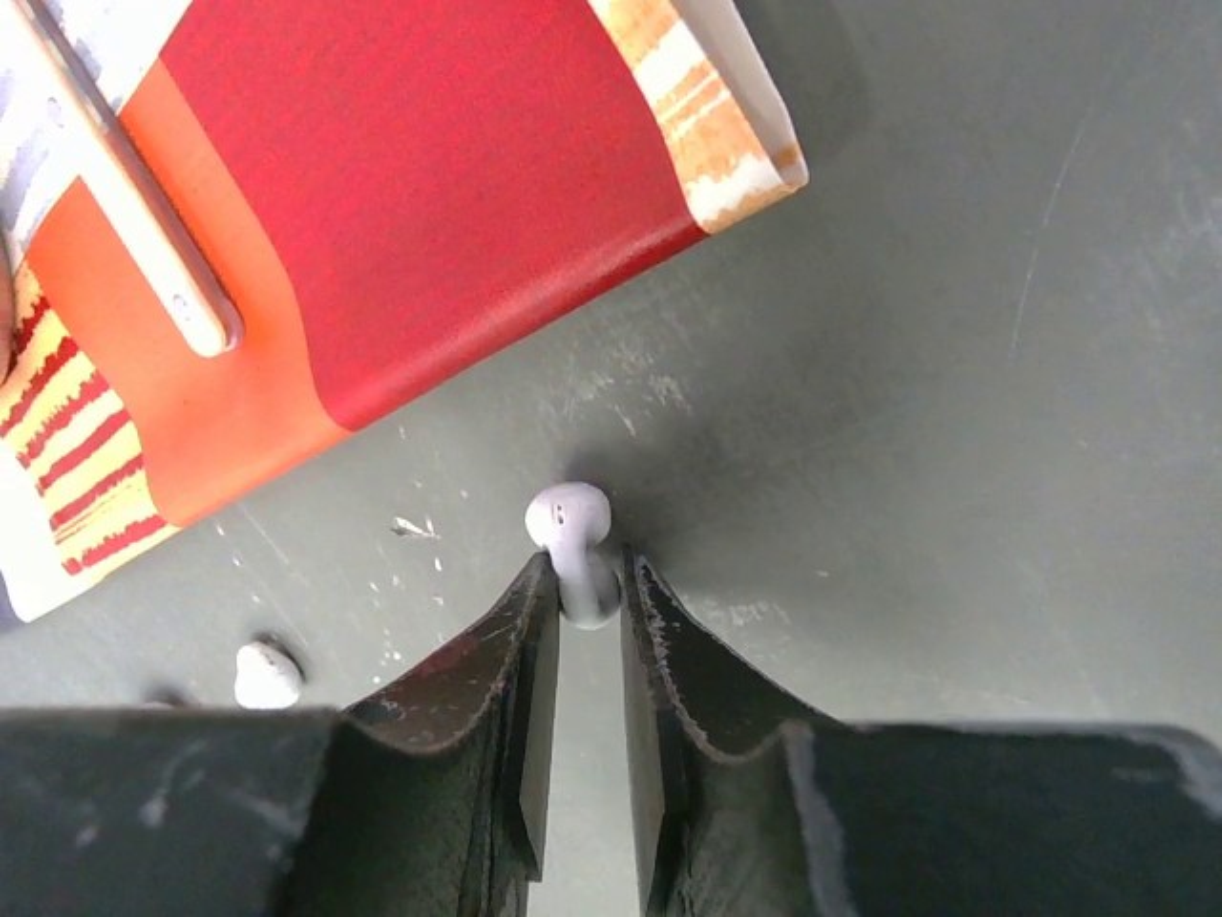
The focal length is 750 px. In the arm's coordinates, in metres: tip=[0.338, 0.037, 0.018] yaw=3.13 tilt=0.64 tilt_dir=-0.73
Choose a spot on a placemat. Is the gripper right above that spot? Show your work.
Placemat: at (440, 191)
Where the gripper would land: (592, 566)
Error right in the image ≈ -0.025 m
Error up in the image ≈ 0.070 m
Image right, in the arm's axes = (cos(yaw), sin(yaw)) = (cos(3.13), sin(3.13)) = (-1.000, 0.012)
Image up, in the arm's axes = (-sin(yaw), cos(yaw)) = (-0.012, -1.000)
Move = error right * image right + error up * image up = -0.025 * (-1.000, 0.012) + 0.070 * (-0.012, -1.000) = (0.024, -0.070) m
New position = tip + move = (0.338, 0.037) + (0.024, -0.070) = (0.362, -0.033) m
Distance to move = sqrt(0.024^2 + (-0.070)^2) = 0.074 m
Lined up (within 0.02 m)? 0.074 >= 0.02, so no
